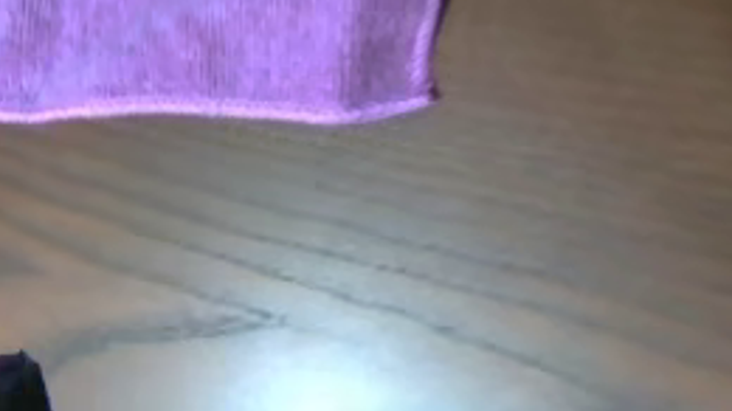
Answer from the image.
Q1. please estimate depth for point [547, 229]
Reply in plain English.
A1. I'd estimate 23.5 cm.

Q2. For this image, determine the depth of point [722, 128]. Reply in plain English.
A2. 21.8 cm or so.

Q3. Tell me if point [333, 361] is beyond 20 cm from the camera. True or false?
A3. true

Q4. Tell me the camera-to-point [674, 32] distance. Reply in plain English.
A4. 22.0 cm, roughly.

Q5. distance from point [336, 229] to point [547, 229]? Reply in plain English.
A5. Roughly 5.8 cm.

